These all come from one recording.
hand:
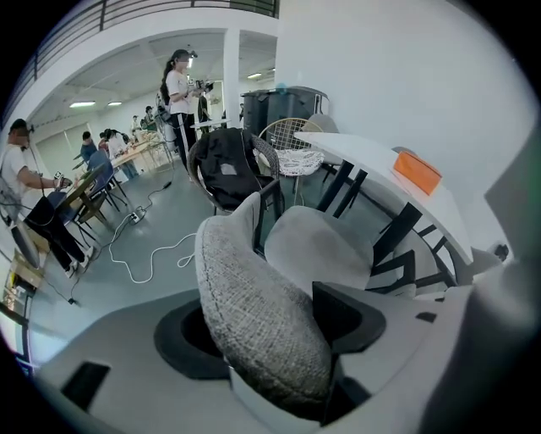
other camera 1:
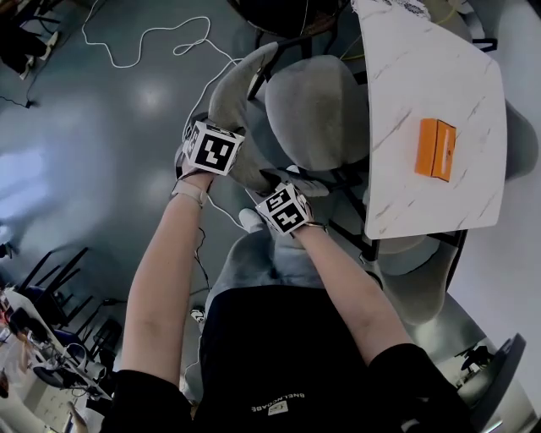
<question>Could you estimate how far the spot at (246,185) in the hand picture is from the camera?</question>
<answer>approximately 0.667 m</answer>
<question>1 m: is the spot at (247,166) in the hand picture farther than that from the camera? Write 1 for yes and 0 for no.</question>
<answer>0</answer>
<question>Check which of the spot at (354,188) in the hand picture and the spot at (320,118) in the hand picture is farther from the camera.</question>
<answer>the spot at (320,118) in the hand picture</answer>
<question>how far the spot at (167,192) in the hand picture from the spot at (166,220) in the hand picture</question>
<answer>approximately 0.593 m</answer>
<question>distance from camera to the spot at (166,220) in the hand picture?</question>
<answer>approximately 1.062 m</answer>
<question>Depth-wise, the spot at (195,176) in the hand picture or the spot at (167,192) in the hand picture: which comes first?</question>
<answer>the spot at (195,176) in the hand picture</answer>
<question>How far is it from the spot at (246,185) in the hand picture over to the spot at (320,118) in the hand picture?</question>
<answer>approximately 1.160 m</answer>
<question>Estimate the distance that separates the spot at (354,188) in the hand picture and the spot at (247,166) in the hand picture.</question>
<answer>approximately 0.756 m</answer>
